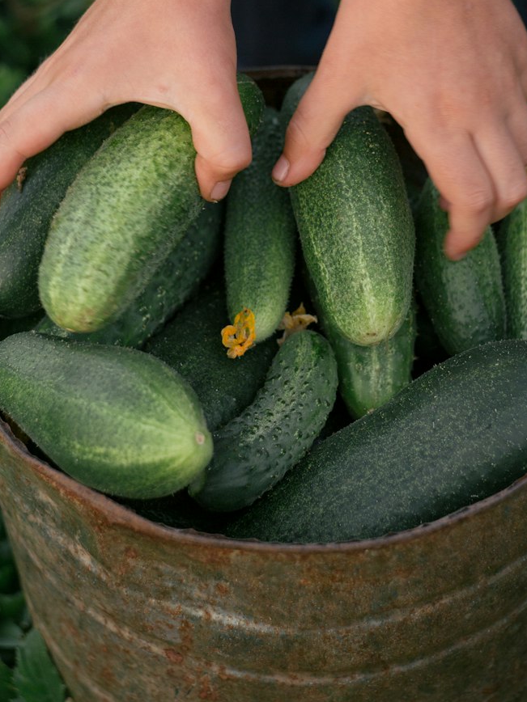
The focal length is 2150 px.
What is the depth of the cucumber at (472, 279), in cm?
94.7
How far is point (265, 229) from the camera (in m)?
0.942
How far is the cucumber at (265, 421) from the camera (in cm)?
87.7
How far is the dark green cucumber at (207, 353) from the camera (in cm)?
91.9
